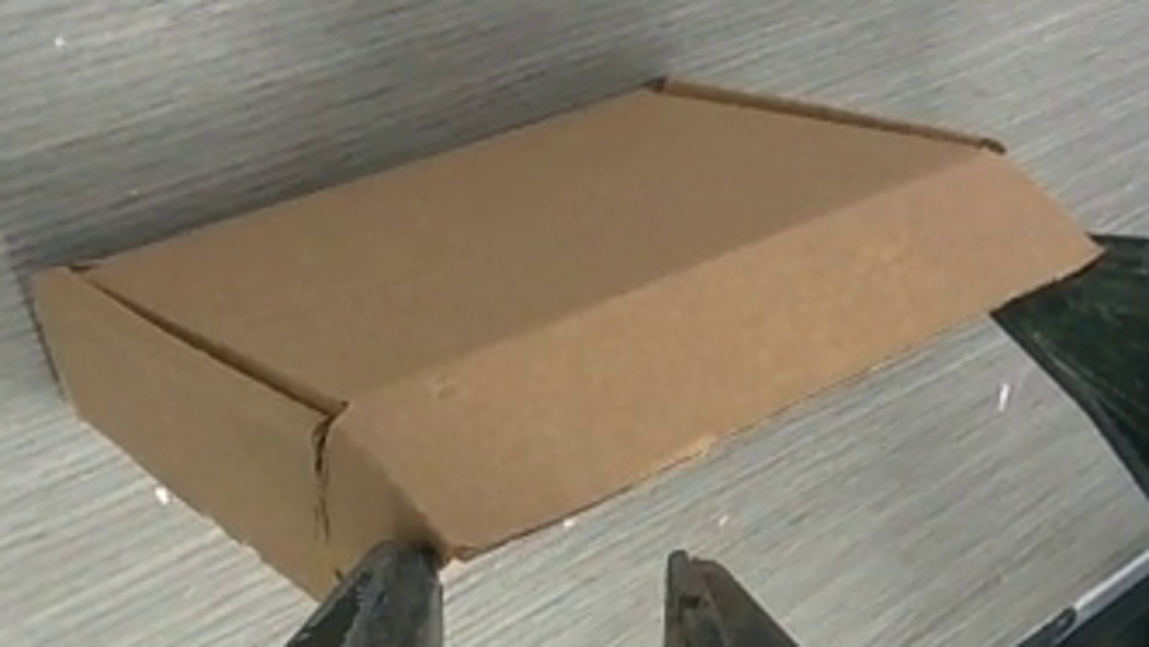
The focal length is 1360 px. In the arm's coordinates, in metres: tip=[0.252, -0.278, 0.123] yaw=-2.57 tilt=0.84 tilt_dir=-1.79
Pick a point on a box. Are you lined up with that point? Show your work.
Box: at (444, 351)
Where the gripper would land if lowered vertically: (534, 565)
Offset right in the image ≈ 0.005 m (measured parallel to the ground, though from here the point appears left of the landing spot)
Offset up in the image ≈ 0.018 m
Image right, in the arm's axes = (cos(yaw), sin(yaw)) = (cos(-2.57), sin(-2.57)) = (-0.841, -0.541)
Image up, in the arm's axes = (-sin(yaw), cos(yaw)) = (0.541, -0.841)
Move = offset right * image right + offset up * image up = 0.005 * (-0.841, -0.541) + 0.018 * (0.541, -0.841) = (0.006, -0.018) m
Target = tip + move = (0.252, -0.278) + (0.006, -0.018) = (0.258, -0.296) m
Length of the move = sqrt(0.006^2 + (-0.018)^2) = 0.019 m
Lined up (within 0.02 m)? 0.019 < 0.02, so yes
